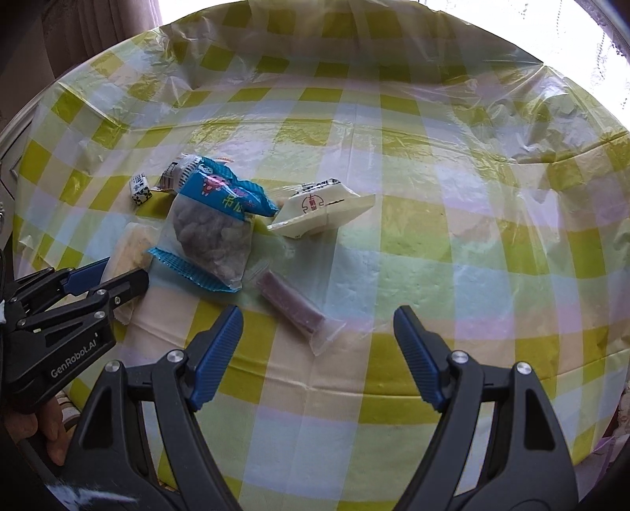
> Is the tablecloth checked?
Yes, it is.
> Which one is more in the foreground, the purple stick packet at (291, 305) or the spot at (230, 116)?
the purple stick packet at (291, 305)
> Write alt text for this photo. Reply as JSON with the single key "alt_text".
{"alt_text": "Black gripper jaws with blue pads reach toward several small snack packets on a checked plastic tablecloth."}
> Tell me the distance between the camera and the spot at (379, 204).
0.185 m
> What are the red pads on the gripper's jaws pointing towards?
The pads are blue, not red; they point towards the packets on the table.
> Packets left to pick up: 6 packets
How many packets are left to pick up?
6 packets
